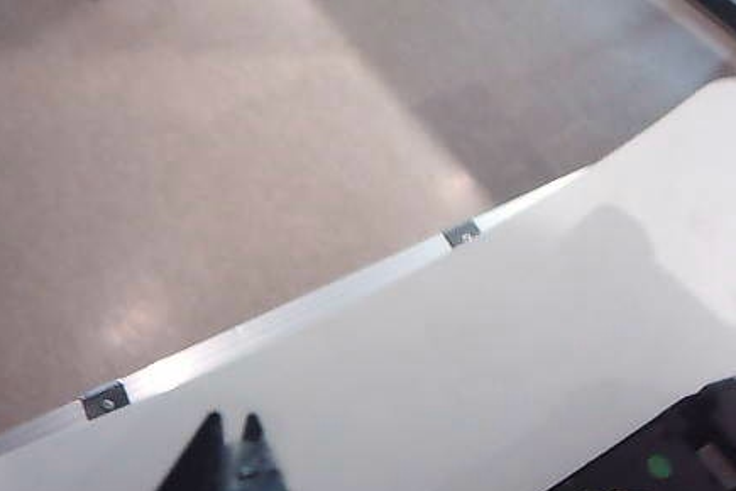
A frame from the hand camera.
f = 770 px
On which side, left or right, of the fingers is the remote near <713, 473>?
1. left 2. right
2
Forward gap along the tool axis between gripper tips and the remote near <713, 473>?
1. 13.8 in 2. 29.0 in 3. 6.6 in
3
